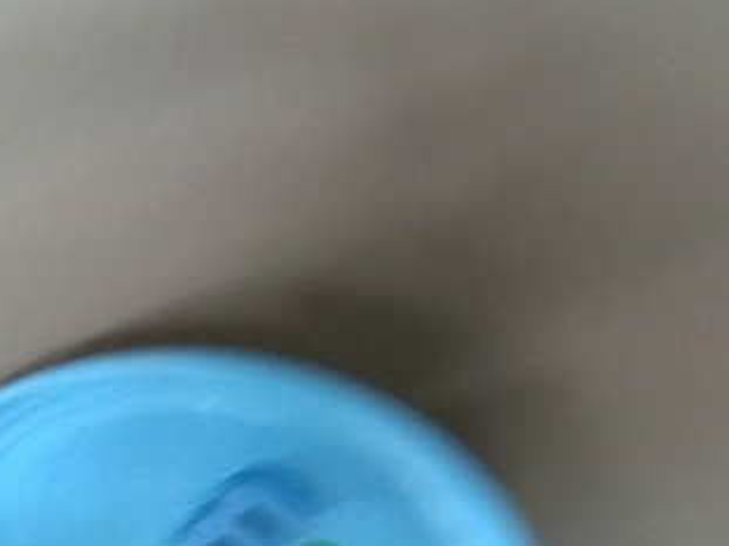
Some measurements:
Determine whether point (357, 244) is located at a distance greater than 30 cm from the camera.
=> No
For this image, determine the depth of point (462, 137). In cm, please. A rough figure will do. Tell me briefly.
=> The z-distance from the camera to point (462, 137) is 22 cm.
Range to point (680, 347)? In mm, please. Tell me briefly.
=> Point (680, 347) has a depth from the camera of 243 mm.
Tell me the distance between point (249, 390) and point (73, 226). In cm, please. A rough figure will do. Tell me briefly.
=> The 3D distance between point (249, 390) and point (73, 226) comes to 6 cm.
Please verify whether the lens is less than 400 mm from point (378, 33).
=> Yes
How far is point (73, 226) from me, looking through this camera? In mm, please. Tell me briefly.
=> Point (73, 226) sits 225 mm from the camera.
